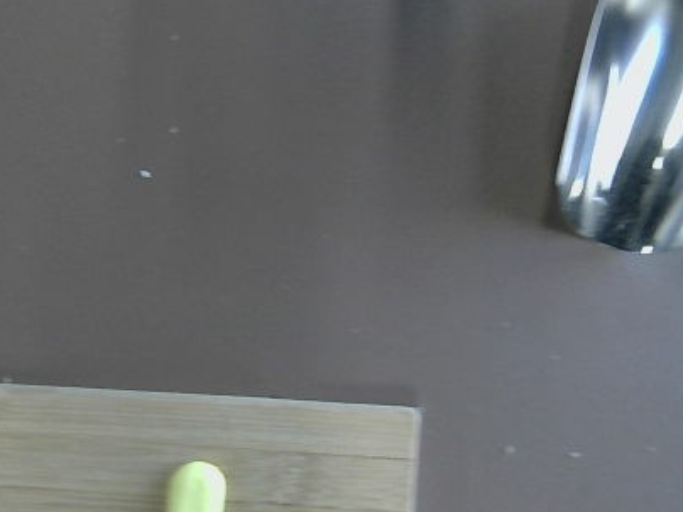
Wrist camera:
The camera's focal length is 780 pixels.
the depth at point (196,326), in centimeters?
35.1
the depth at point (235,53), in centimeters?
36.0
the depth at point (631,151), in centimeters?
33.0
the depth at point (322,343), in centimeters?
34.9
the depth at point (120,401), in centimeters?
33.4
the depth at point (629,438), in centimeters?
34.3
